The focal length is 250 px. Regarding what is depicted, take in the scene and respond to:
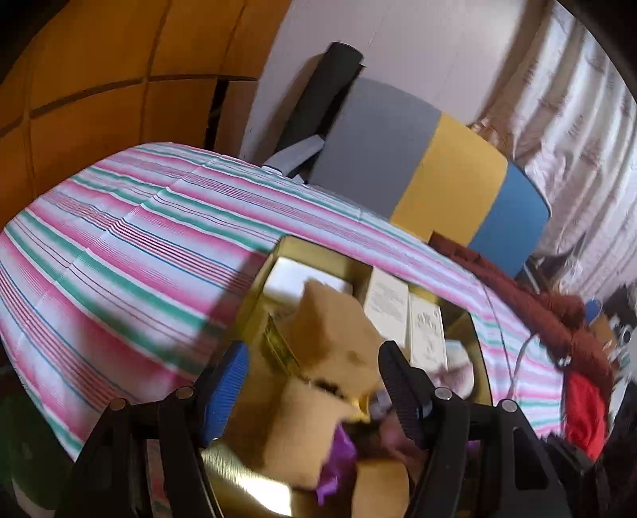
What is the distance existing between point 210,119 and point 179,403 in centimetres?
113.5

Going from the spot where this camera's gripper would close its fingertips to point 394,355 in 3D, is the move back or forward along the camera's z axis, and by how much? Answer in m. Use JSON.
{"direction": "back", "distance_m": 0.035}

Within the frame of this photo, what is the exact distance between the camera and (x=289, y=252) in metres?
0.287

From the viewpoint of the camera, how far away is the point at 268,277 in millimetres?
262

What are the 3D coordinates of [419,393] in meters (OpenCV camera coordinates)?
(0.036, 0.039, 0.071)

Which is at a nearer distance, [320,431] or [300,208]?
[320,431]

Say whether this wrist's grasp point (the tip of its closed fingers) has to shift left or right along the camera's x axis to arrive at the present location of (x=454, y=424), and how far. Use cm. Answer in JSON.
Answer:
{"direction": "right", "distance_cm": 4.2}

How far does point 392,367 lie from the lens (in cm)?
9.2

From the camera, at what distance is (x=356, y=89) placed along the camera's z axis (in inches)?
29.95

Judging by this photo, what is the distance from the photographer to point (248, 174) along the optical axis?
44.8cm

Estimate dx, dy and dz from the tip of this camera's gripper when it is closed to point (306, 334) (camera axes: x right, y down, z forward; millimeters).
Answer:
(-5, 5, 41)

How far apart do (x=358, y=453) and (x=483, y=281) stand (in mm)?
539

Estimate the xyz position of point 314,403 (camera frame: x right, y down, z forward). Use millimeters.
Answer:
(1, 82, 145)

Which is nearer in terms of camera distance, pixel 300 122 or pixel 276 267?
pixel 276 267

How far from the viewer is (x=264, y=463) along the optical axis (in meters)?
0.110

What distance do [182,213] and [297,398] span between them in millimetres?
300

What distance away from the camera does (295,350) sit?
0.181 m

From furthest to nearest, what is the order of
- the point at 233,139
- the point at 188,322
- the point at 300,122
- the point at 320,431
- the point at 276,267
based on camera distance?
the point at 233,139 → the point at 300,122 → the point at 276,267 → the point at 188,322 → the point at 320,431

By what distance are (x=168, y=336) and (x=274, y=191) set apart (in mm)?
326

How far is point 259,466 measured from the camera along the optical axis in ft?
0.360

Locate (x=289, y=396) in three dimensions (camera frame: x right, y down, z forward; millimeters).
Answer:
(-16, 77, 147)

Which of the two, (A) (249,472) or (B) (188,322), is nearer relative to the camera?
(A) (249,472)

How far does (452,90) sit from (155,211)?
1.293m

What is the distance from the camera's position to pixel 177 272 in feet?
0.800

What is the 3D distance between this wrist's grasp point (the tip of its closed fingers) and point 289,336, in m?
0.065

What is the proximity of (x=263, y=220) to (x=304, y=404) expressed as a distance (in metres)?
0.282

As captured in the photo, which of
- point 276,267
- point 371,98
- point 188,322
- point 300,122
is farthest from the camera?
point 300,122
